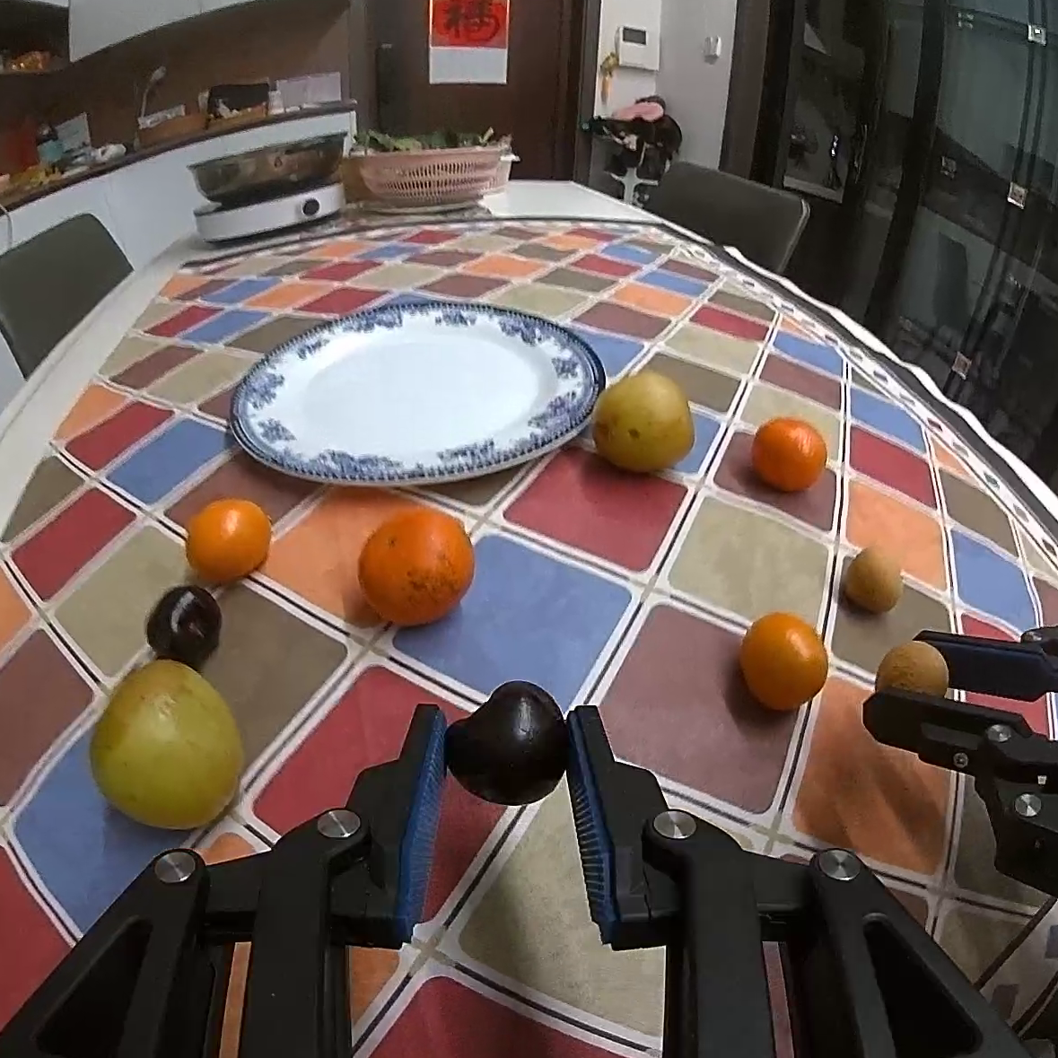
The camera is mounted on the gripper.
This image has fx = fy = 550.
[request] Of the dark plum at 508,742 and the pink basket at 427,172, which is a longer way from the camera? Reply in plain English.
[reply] Seen from the camera, of the dark plum at 508,742 and the pink basket at 427,172 the further one is the pink basket.
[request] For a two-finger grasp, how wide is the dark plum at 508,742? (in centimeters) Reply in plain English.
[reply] From the image, the width of the dark plum at 508,742 is estimated at 2.7 centimeters.
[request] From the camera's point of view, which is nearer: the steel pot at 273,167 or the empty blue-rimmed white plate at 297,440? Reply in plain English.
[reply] Out of the steel pot at 273,167 and the empty blue-rimmed white plate at 297,440, closest to the camera is the empty blue-rimmed white plate.
